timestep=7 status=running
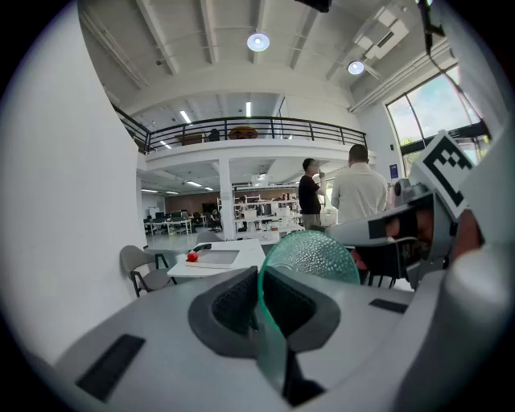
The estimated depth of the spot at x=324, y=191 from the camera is 1.8 m.
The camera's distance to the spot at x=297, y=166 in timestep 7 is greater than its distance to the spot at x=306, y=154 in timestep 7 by 1.4 m.
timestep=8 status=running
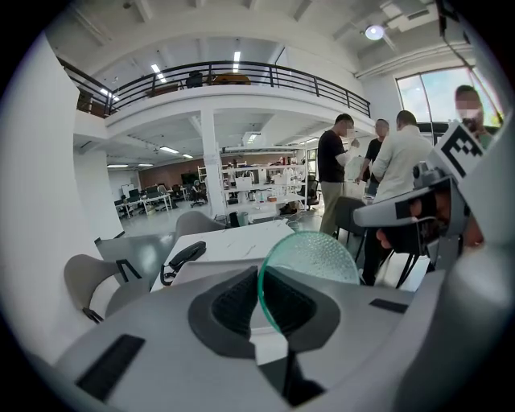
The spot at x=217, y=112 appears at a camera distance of 2.0 m.
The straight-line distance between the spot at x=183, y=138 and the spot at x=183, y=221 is 4.1 m.
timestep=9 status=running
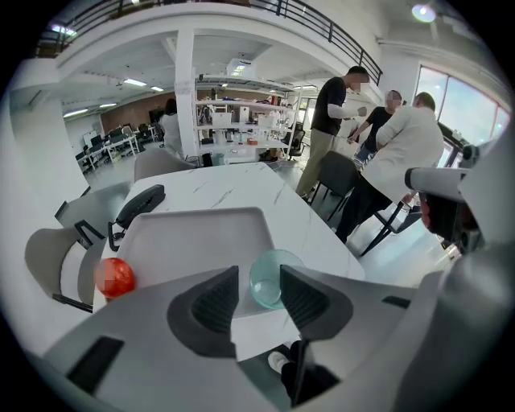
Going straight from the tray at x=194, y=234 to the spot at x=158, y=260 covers 0.1 m.
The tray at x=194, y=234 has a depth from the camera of 0.3 m.
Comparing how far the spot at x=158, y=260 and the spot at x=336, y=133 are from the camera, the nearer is the spot at x=158, y=260.
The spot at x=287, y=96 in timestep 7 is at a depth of 3.4 m.
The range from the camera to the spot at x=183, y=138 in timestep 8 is 3.6 m.
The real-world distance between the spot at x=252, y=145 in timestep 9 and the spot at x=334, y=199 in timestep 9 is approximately 1.9 m.
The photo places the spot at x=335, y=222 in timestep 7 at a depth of 1.6 m.
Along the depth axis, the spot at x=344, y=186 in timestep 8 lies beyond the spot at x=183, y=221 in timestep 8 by 0.4 m.
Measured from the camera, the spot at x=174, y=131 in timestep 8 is 2.9 m away.
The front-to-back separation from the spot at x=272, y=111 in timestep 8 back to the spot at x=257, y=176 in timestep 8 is 4.9 m.
